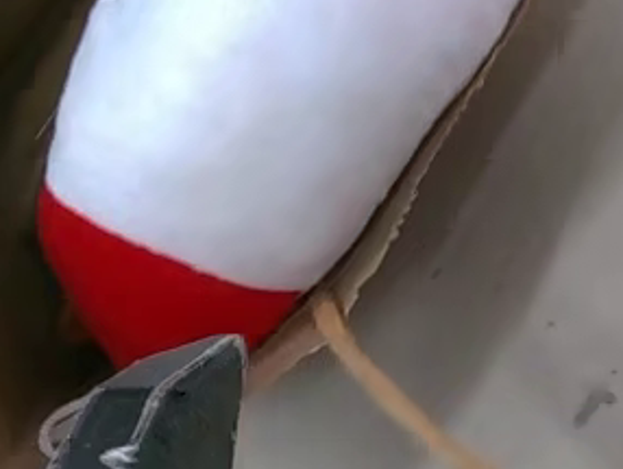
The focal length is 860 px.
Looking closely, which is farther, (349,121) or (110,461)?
(349,121)

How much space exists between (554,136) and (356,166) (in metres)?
0.04

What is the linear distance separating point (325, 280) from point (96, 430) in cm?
8.4

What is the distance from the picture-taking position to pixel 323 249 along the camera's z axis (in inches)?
5.84

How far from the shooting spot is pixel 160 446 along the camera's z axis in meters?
0.07

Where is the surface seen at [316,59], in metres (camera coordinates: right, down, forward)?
(0.001, -0.026, 0.131)

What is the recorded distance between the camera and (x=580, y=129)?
0.15 m

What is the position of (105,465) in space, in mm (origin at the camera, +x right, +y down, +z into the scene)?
(-16, 18, 70)

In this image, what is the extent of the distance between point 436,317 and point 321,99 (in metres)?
0.05

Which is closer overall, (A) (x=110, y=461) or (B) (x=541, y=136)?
(A) (x=110, y=461)

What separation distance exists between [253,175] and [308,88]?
0.66 inches

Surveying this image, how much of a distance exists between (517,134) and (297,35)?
0.05 metres

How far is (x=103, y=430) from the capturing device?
0.245 feet

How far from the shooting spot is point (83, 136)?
15.1 centimetres

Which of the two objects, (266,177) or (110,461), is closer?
(110,461)

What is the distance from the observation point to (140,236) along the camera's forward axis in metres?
0.15

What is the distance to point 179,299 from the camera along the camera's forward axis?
0.491 feet

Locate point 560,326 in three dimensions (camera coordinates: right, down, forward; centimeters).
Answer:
(4.1, 1.5, 13.7)

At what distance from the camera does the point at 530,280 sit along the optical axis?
14.6 centimetres

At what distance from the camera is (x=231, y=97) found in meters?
0.14

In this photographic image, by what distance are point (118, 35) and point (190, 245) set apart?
0.04 metres
